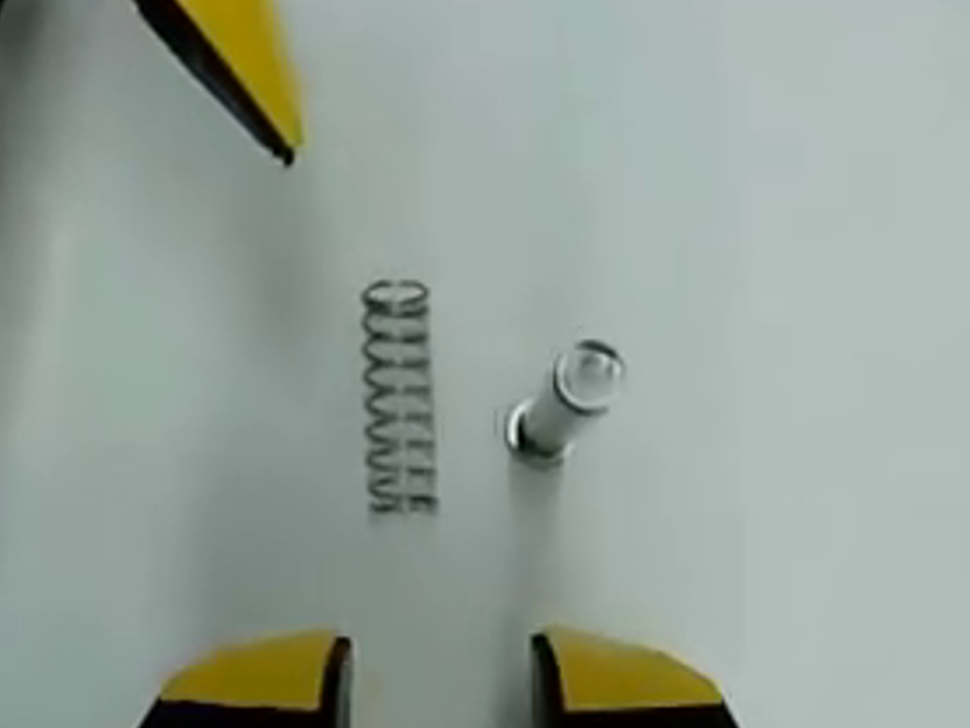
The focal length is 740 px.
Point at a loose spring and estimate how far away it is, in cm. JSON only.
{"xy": [397, 393], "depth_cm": 17.1}
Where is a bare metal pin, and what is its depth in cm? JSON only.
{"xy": [562, 400], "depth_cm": 11.5}
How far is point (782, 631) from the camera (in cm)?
15.0
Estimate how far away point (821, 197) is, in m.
0.187
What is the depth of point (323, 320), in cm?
17.8
